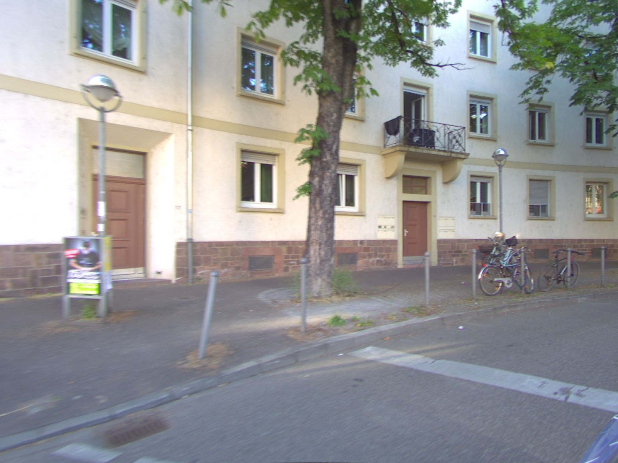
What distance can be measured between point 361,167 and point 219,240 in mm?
5338

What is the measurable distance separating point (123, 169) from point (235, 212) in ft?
9.35

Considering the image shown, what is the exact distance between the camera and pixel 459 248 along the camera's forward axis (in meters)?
14.3

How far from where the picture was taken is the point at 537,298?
8110 mm

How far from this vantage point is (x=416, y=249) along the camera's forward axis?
13.9 m

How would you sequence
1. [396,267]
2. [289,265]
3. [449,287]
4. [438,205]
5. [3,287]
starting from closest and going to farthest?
1. [3,287]
2. [449,287]
3. [289,265]
4. [396,267]
5. [438,205]

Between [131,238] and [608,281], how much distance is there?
12.5 metres

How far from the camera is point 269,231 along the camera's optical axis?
10.9 metres

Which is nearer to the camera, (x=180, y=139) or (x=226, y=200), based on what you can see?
(x=180, y=139)

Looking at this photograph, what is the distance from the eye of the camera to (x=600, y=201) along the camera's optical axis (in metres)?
16.9

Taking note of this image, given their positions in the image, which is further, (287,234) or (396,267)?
(396,267)

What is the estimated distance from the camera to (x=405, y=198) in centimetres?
1356

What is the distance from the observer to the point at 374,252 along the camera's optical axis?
41.8 ft

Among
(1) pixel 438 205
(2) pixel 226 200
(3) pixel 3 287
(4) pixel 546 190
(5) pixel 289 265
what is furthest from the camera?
(4) pixel 546 190

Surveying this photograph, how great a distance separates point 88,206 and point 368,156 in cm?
821

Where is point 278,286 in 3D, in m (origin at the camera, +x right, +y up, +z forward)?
(-0.69, -1.21, 8.79)

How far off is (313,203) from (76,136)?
16.7 ft

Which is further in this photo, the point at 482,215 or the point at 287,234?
the point at 482,215

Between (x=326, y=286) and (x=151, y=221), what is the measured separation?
15.9 ft

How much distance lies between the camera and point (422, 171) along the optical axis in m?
13.7

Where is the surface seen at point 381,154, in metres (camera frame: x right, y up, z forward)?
(2.48, 2.51, 12.96)

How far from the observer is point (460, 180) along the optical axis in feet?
47.3

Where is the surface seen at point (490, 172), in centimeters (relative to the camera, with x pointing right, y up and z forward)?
(712, 221, 1485)
